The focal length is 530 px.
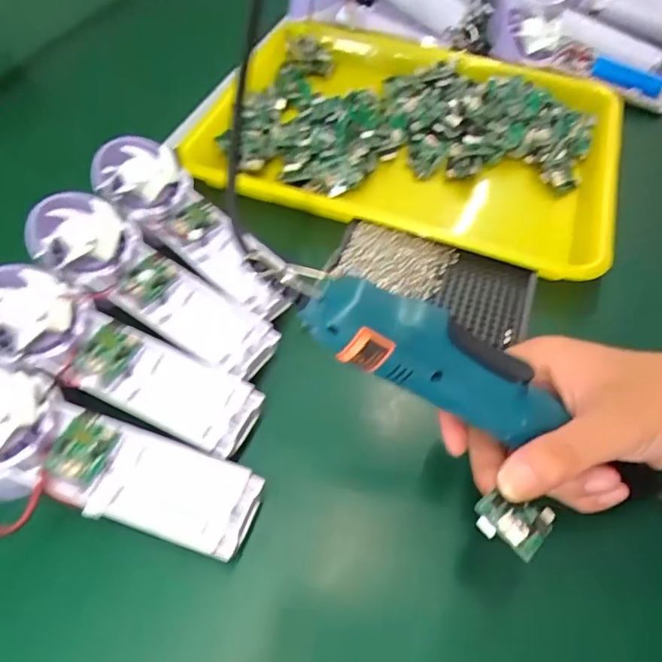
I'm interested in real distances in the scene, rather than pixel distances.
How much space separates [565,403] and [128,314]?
25.2cm

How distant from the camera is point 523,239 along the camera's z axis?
0.38 meters

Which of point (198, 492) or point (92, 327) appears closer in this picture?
point (198, 492)

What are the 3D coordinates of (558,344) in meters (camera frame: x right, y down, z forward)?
(0.118, 0.007, 0.276)

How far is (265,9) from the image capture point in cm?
55.4

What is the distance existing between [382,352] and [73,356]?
19.5 cm

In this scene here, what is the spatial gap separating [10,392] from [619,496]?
313 millimetres

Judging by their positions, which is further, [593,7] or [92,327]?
[593,7]

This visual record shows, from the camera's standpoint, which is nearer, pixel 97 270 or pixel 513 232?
pixel 97 270

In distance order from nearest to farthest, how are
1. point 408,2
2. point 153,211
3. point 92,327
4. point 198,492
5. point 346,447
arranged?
1. point 198,492
2. point 92,327
3. point 153,211
4. point 346,447
5. point 408,2

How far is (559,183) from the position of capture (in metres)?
0.44

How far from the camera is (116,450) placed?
28.1 cm

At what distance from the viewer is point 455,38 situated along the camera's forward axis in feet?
1.67

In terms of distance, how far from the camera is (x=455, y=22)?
580 millimetres

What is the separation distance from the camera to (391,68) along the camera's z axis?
0.58 m

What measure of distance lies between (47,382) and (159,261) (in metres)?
0.10

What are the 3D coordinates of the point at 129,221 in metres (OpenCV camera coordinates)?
(-0.138, -0.075, 0.364)

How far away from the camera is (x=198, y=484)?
0.27 meters

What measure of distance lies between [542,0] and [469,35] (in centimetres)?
8.3

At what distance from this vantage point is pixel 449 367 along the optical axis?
23.6cm

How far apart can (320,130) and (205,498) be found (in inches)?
12.34

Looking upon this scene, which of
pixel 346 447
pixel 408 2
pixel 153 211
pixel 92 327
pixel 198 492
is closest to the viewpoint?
pixel 198 492

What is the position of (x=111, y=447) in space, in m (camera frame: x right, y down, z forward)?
(-0.115, 0.061, 0.279)
